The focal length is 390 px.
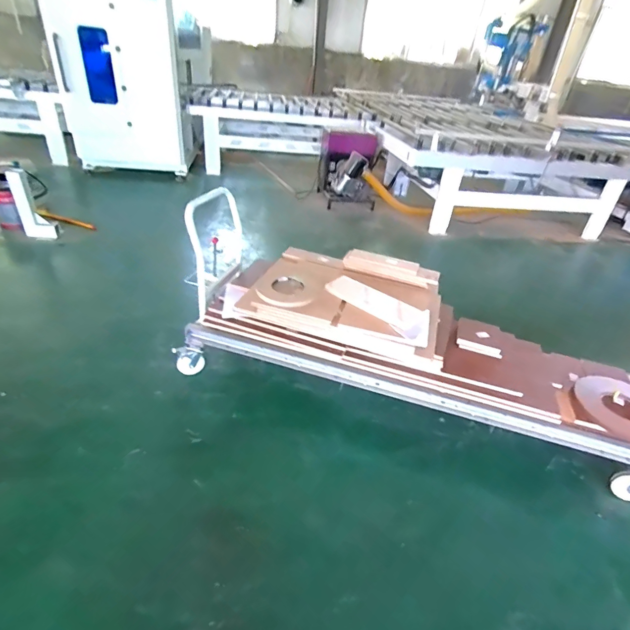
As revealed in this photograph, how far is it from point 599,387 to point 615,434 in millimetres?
325

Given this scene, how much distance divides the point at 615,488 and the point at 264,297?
6.275 feet

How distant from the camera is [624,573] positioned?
150.7cm

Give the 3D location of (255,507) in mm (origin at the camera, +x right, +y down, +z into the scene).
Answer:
(-229, 745, 1522)

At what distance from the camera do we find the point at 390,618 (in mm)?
1325

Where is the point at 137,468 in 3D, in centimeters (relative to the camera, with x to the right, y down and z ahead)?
(-78.5, 68.0, 174.2)

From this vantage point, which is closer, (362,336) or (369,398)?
(362,336)

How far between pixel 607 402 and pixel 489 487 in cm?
78.5

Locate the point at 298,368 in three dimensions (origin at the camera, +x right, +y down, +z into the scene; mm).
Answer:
(-82, 264, 1953)

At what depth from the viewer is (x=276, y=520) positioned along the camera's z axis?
1505 millimetres

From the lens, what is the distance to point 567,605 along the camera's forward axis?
140.3 cm

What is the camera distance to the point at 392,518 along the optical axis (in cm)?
159.9

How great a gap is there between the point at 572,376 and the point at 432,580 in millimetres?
1266

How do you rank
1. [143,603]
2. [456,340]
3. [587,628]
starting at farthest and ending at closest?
[456,340] > [587,628] > [143,603]

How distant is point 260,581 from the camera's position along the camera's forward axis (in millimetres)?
1371

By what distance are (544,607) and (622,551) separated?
0.491 m

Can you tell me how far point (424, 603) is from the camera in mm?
1359

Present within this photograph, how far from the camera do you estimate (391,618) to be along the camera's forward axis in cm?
132.4

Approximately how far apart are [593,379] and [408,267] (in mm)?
1122

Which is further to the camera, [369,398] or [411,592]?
[369,398]

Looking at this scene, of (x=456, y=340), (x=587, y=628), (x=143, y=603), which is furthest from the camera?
(x=456, y=340)

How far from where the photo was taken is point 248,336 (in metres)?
1.982

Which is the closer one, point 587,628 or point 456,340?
point 587,628
